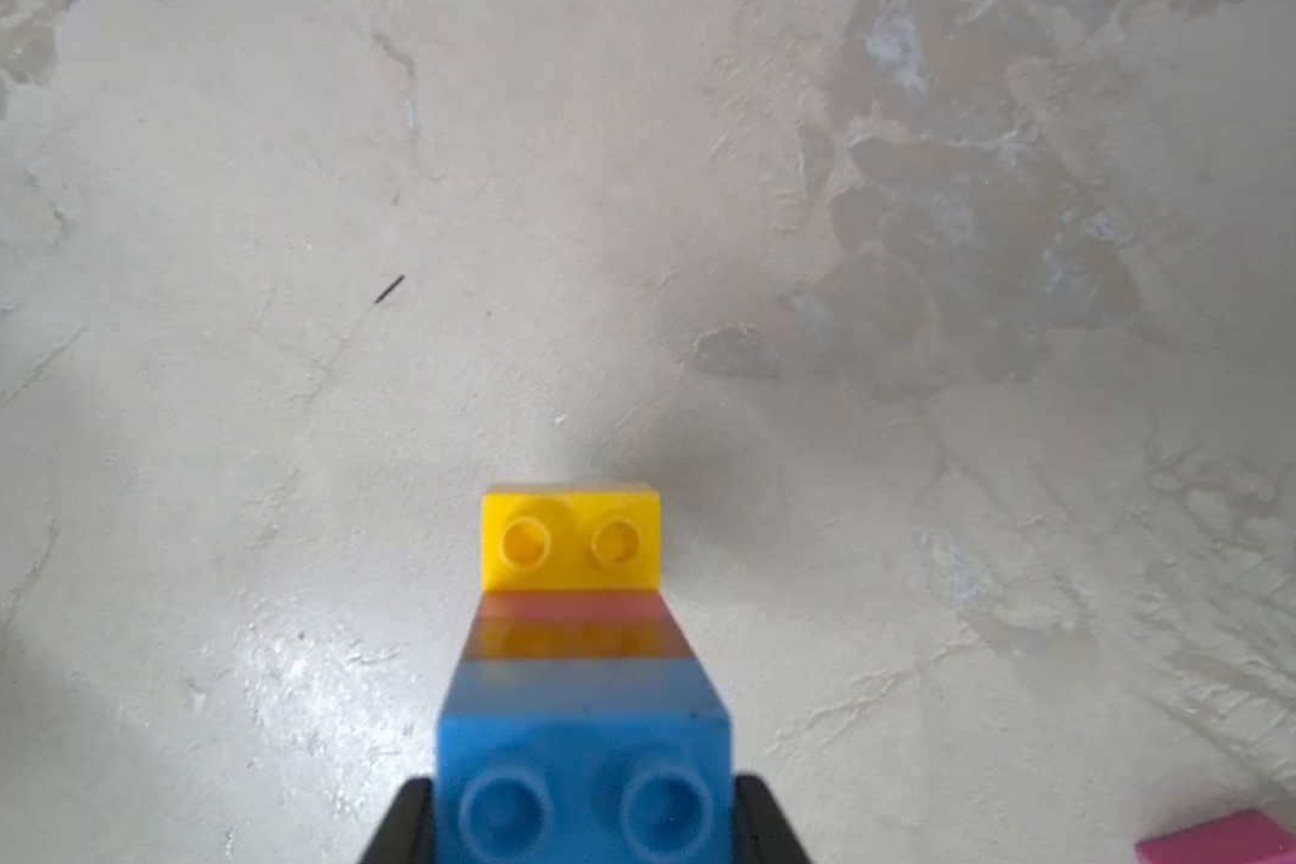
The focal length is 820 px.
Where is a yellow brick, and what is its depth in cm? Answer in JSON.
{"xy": [566, 538], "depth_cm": 14.5}
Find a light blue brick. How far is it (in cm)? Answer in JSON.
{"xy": [582, 769], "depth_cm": 8.8}
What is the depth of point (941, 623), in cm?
22.0
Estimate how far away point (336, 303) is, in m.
0.25
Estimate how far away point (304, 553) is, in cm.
24.7
